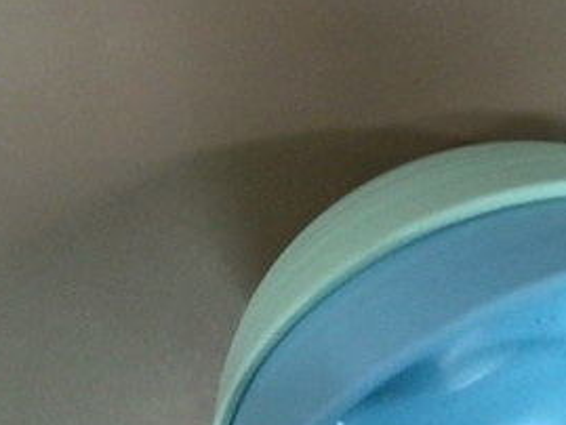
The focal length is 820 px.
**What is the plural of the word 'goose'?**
Geese.

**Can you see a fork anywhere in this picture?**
No, there's no fork.

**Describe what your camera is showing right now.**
A round, pale green object with a blue interior sits at the lower right on a plain brownish-grey surface, casting a soft shadow.

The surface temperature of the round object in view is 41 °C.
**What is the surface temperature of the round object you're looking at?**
The round object's surface temperature is 41 °C.

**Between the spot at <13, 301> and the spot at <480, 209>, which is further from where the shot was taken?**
The spot at <13, 301>.

